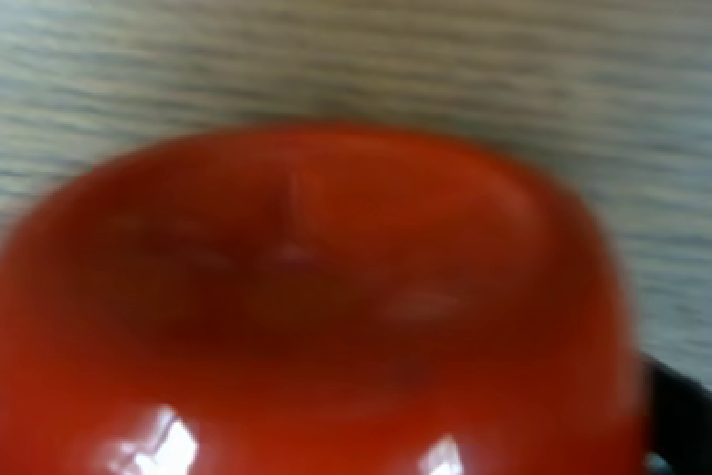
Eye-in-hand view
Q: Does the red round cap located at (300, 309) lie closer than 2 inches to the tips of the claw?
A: Yes
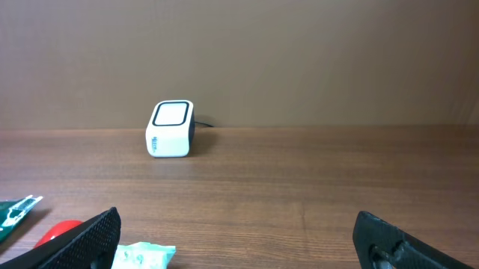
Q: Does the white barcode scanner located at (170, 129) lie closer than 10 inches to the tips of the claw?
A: No
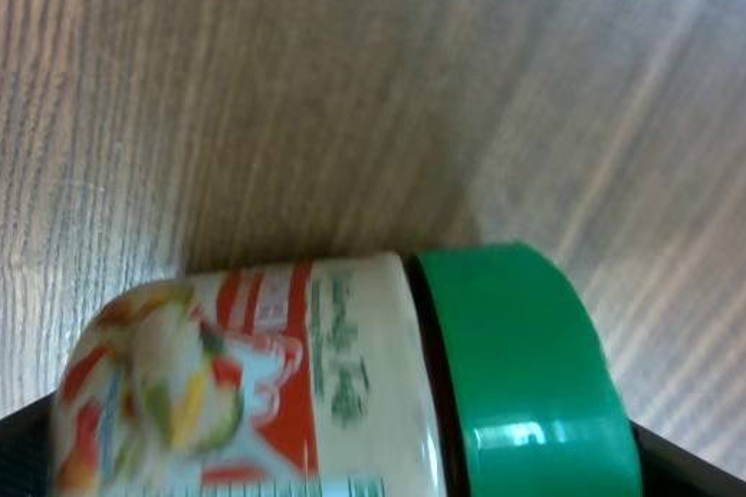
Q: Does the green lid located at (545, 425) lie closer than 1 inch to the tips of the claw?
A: No
